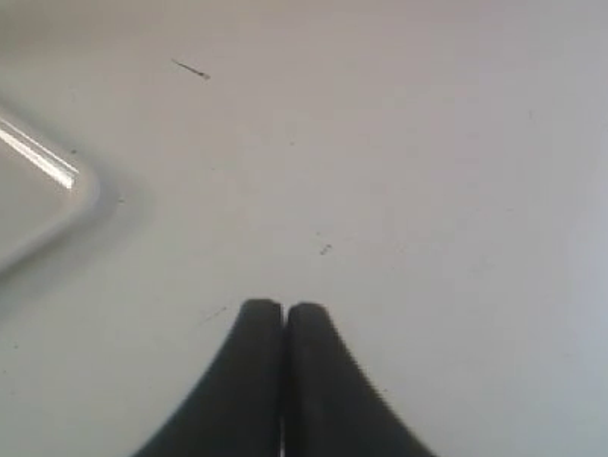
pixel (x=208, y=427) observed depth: 8.1 cm
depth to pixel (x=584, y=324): 30.7 cm
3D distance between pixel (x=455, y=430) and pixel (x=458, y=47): 26.8 cm
